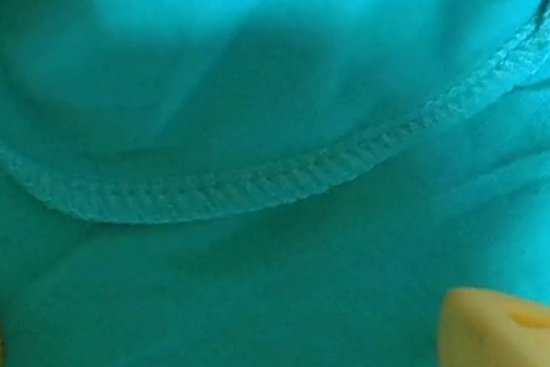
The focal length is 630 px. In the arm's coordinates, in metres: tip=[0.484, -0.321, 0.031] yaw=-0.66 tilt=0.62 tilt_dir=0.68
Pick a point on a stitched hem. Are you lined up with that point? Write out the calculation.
Stitched hem: pixel (246, 187)
Where the gripper would land, going straight down: (213, 317)
Offset right in the image ≈ 0.005 m
Offset up in the image ≈ 0.019 m
Image right, in the arm's axes = (cos(yaw), sin(yaw)) = (cos(-0.66), sin(-0.66)) = (0.790, -0.613)
Image up, in the arm's axes = (-sin(yaw), cos(yaw)) = (0.613, 0.790)
Move = offset right × image right + offset up × image up = 0.005 × (0.790, -0.613) + 0.019 × (0.613, 0.790) = (0.016, 0.012) m
Goal = tip + move = (0.484, -0.321) + (0.016, 0.012) = (0.500, -0.309) m
Distance to move = √(0.016² + 0.012²) = 0.02000 m
Lined up (within 0.02 m)? 0.02000 ≥ 0.02, so no
